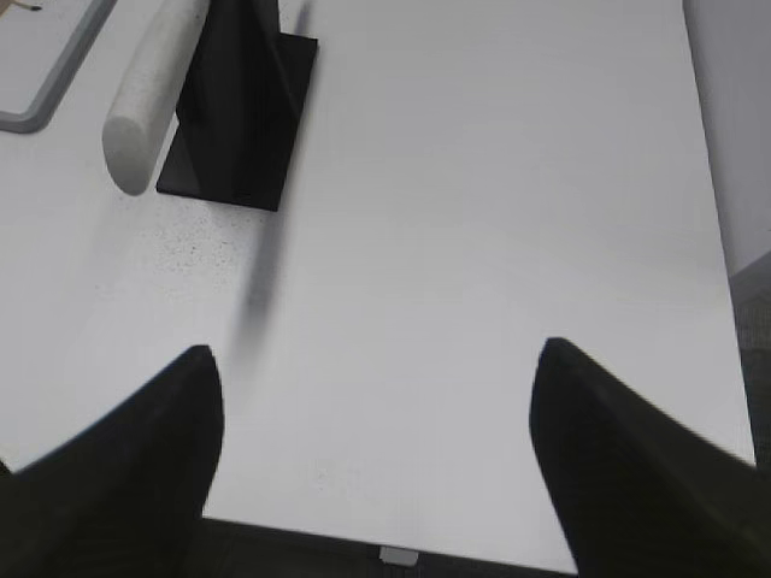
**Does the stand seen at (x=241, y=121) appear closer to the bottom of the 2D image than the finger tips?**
No

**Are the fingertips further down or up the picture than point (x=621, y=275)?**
Down

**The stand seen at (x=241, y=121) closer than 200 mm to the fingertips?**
No

